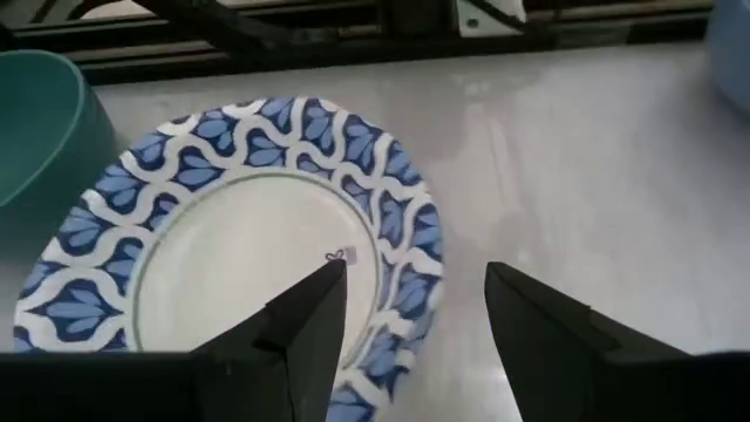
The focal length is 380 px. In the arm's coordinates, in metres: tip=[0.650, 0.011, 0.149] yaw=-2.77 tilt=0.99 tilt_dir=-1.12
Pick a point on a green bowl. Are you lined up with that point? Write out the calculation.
Green bowl: pixel (35, 83)
Spot straight below the gripper: (421, 331)
Gap right in the image ≈ -0.253 m
Gap up in the image ≈ 0.175 m
Image right, in the arm's axes = (cos(yaw), sin(yaw)) = (cos(-2.77), sin(-2.77)) = (-0.932, -0.363)
Image up, in the arm's axes = (-sin(yaw), cos(yaw)) = (0.363, -0.932)
Move = gap right × image right + gap up × image up = -0.253 × (-0.932, -0.363) + 0.175 × (0.363, -0.932) = (0.299, -0.071) m
Target = tip + move = (0.650, 0.011) + (0.299, -0.071) = (0.949, -0.060) m
Length of the move = √(0.299² + (-0.071)²) = 0.307 m
Lined up (within 0.02 m)? 0.307 ≥ 0.02, so no
